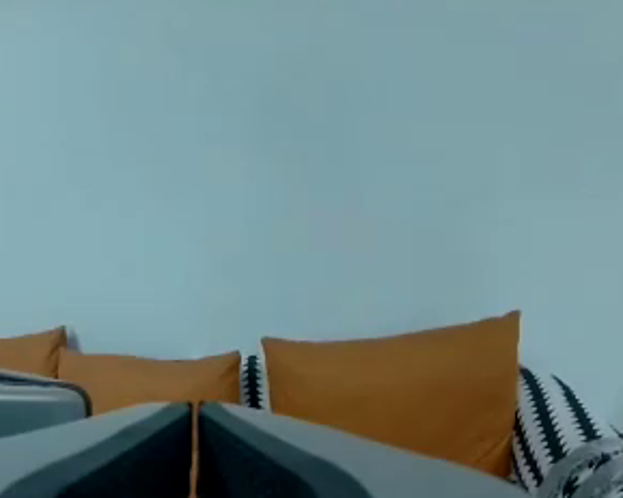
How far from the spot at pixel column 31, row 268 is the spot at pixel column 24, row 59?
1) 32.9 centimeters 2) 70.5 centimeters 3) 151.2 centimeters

2

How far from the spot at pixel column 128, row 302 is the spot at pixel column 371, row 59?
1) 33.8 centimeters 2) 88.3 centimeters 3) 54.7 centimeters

2

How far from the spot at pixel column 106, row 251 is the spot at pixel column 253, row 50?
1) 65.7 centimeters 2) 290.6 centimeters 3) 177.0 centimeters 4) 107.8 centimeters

1

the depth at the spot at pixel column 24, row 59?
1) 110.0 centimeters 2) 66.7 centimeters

2

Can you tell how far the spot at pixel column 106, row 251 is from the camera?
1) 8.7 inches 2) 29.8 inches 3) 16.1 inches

2

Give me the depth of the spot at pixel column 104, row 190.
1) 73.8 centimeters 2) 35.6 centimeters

1

